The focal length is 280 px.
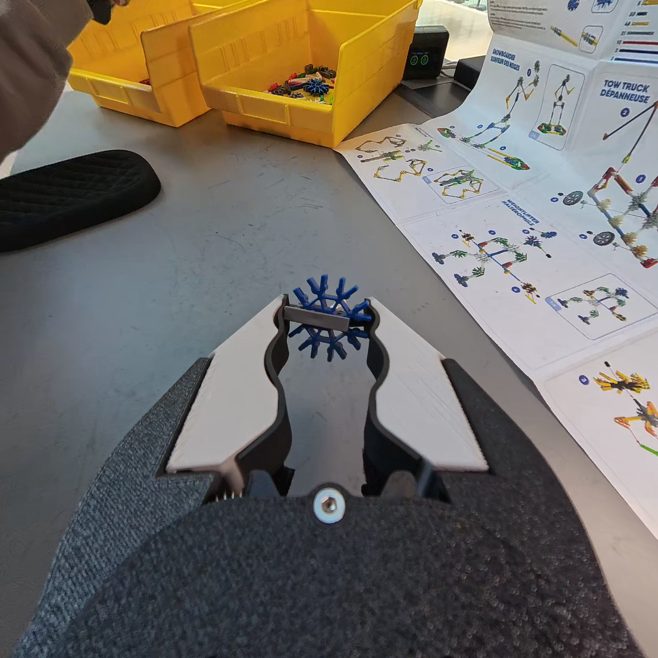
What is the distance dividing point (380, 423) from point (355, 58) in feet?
1.346

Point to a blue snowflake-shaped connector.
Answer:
(324, 300)

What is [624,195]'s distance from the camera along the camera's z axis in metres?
0.253

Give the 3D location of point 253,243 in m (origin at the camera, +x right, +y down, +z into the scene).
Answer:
(-0.075, -0.085, 0.276)

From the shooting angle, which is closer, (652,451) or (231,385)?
(231,385)

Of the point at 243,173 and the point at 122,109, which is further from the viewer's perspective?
the point at 122,109

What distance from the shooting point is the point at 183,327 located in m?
0.224

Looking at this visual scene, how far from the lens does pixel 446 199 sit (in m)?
0.304

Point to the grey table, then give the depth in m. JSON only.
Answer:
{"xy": [213, 228], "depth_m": 0.290}

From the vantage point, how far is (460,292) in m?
0.236

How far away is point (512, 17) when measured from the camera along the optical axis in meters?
0.305

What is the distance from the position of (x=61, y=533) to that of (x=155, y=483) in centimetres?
16.3

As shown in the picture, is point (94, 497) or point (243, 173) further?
point (243, 173)

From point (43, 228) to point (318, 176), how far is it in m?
0.292

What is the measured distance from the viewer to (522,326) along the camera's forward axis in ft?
0.705

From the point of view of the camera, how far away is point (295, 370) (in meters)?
0.200

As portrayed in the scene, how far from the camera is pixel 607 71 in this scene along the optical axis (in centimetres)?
23.8

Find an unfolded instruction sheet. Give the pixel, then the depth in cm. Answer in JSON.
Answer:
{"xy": [498, 228], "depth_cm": 27.7}

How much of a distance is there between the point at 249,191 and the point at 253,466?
334 millimetres

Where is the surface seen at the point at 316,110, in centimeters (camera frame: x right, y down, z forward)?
(-1.5, -25.9, 32.7)
